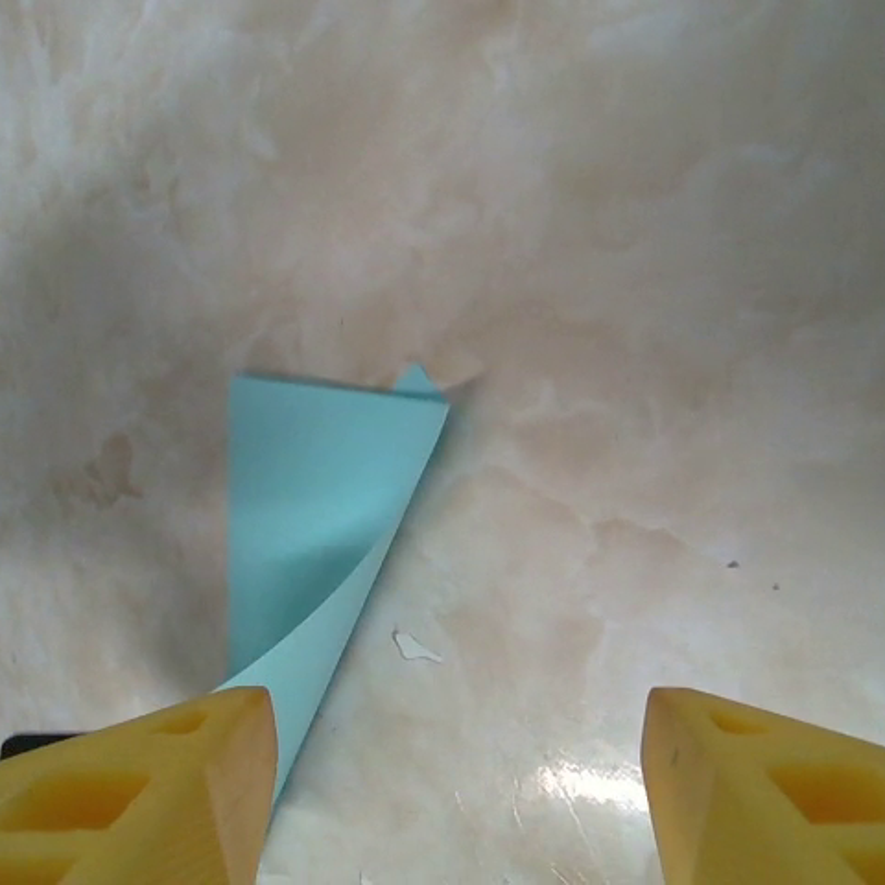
Question: Would lining up on the paper near <330, 460> mean heading right?
A. Yes
B. No
Answer: B

Question: Along the gripper's pointing direction, would the paper near <330, 460> lie beyond a 0.2 m advance?
A. No
B. Yes
Answer: A

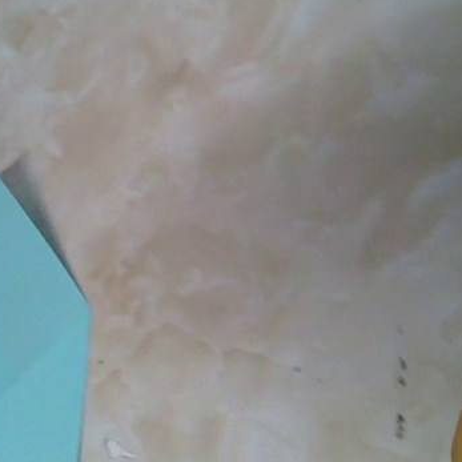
Question: Would lining up on the paper near <0, 369> mean heading right?
A. Yes
B. No
Answer: B

Question: Along the gripper's pointing direction, would the paper near <0, 369> lie beyond a 0.06 m advance?
A. No
B. Yes
Answer: B

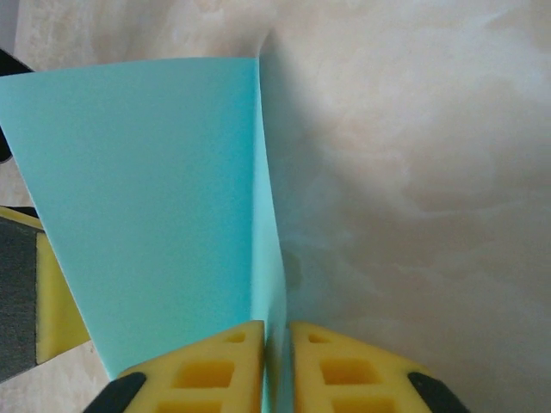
Question: Would lining up on the paper near <140, 155> mean heading right?
A. No
B. Yes
Answer: A

Question: Along the gripper's pointing direction, would the paper near <140, 155> lie beyond a 0.08 m advance?
A. No
B. Yes
Answer: A

